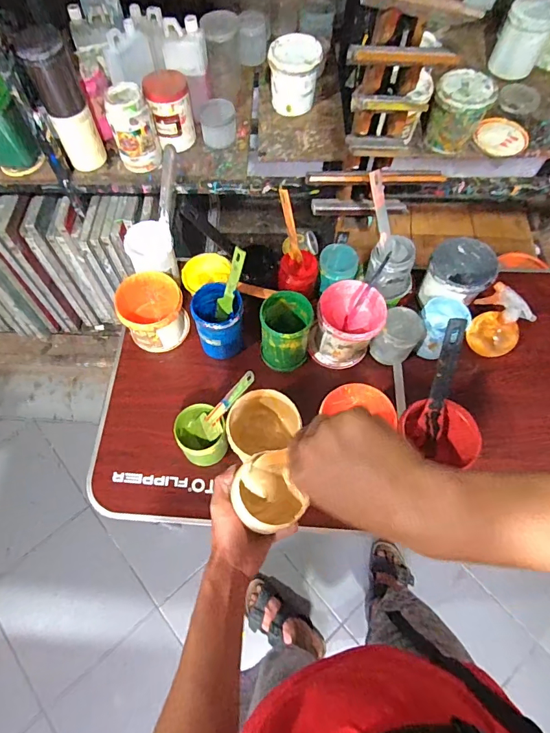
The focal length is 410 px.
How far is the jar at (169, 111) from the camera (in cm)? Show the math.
Endpoints: (158, 70), (185, 151)
Physical size: about 20.7 cm
Size in the image = sqrt((185 - 158)^2 + (151 - 70)^2) = 85 px
Depth = focal length * physical size / size in the image = 410 * 20.7 / 85 = 99.8 cm
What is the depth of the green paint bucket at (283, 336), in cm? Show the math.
Endpoints: (286, 291), (286, 372)
Physical size: about 16.4 cm
Size in the image = 372 - 291 = 81 px
Depth = focal length * physical size / size in the image = 410 * 16.4 / 81 = 83.0 cm
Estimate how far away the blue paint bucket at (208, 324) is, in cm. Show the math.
Endpoints: (216, 282), (216, 360)
Physical size: about 15.8 cm
Size in the image = 360 - 282 = 78 px
Depth = focal length * physical size / size in the image = 410 * 15.8 / 78 = 83.1 cm
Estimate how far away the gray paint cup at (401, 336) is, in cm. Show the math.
Endpoints: (412, 309), (383, 365)
Physical size: about 12.7 cm
Size in the image = sqrt((412 - 383)^2 + (365 - 309)^2) = 63 px
Depth = focal length * physical size / size in the image = 410 * 12.7 / 63 = 82.7 cm
